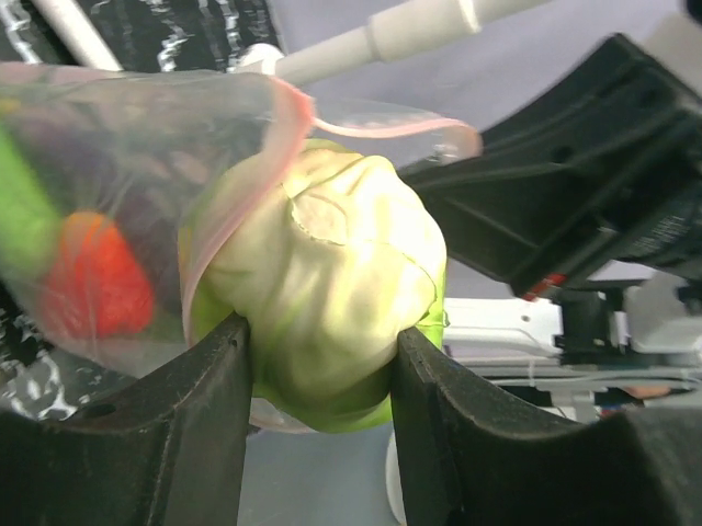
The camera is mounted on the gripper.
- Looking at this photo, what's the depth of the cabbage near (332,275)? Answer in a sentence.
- The camera is 12.2cm from the cabbage near (332,275).
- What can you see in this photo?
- I can see a cabbage between dark gripper fingers, a clear plastic bag with red and green items inside, a black marbled surface, and white and black robot arm parts.
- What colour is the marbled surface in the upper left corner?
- It is black with white streaks.
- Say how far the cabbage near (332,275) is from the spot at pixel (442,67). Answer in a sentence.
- I'd say 63.8cm.
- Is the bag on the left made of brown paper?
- No, it's clear plastic.
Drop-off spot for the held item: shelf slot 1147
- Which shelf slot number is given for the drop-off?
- Slot 1147.
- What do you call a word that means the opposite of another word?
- An antonym.
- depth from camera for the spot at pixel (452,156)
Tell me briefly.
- Estimated at 20.1cm.
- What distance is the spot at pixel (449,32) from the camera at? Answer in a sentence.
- The spot at pixel (449,32) sits about 30.4cm away.
